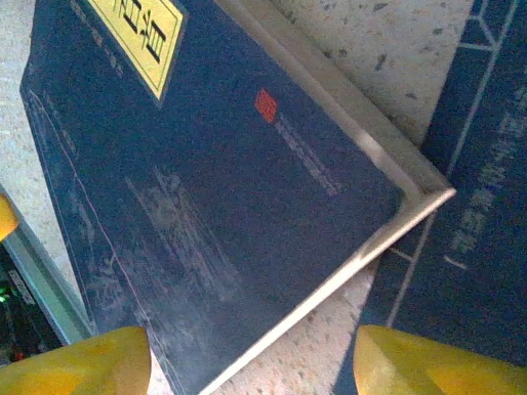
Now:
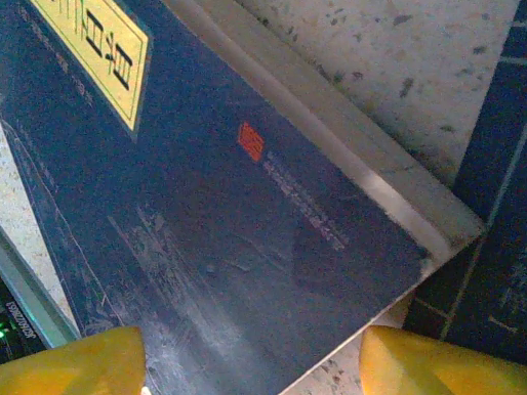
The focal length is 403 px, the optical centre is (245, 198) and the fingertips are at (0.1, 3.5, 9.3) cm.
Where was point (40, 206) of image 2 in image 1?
[54, 173]
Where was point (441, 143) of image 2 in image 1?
[407, 108]
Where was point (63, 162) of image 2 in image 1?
[86, 128]
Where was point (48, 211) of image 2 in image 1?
[63, 177]
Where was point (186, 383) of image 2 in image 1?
[184, 331]
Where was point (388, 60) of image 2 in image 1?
[367, 40]
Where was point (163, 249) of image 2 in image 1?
[176, 207]
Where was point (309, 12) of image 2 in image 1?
out of view
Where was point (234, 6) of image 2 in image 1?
out of view
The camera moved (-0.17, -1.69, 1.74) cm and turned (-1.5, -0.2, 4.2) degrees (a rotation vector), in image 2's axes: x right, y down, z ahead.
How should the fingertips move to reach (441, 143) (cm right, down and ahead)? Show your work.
Match in image 1: (407, 108)
Lens distortion: small
Without the rotation = (407, 108) rotated by (1.5, 0.2, -4.2) degrees = (402, 85)
Disparity in y = 85 - 143 = -58 px
Pixels from centre = 85 - 198 = -113 px
Depth = (focal length * move down - pixels from centre * move ahead) / disparity = (403 * (-1.69) - (-113) * 1.74) / (-58) = (-681.07 - (-196.62)) / (-58) = -484.45 / (-58) = 8.4 cm
Right of the camera = (x - centre x) * depth / focal length = (441 - 245) * 8.4 / 403 = 4.1 cm
Down from the camera = (y - centre y) * depth / focal length = (143 - 198) * 8.4 / 403 = -1.1 cm
Offset = (right, down, depth) - fingertips = (4.1, -1.1, 8.4) - (0.1, 3.5, 9.3) = (4.0, -4.6, -0.9) cm
Between the fingers? no
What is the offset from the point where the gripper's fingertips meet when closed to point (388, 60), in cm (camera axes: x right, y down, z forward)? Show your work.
Match in image 1: (367, 40)
Lens distortion: small
Without the rotation = (367, 40) rotated by (1.5, 0.2, -4.2) degrees = (357, 19)
Disparity in y = 19 - 60 = -41 px
Pixels from centre = 19 - 198 = -179 px
Depth = (focal length * move down - pixels from centre * move ahead) / disparity = (403 * (-1.69) - (-179) * 1.74) / (-41) = (-681.07 - (-311.46)) / (-41) = -369.61 / (-41) = 9.0 cm
Right of the camera = (x - centre x) * depth / focal length = (388 - 245) * 9.0 / 403 = 3.2 cm
Down from the camera = (y - centre y) * depth / focal length = (60 - 198) * 9.0 / 403 = -3.1 cm
Offset = (right, down, depth) - fingertips = (3.2, -3.1, 9.0) - (0.1, 3.5, 9.3) = (3.1, -6.6, -0.3) cm
Between the fingers? no
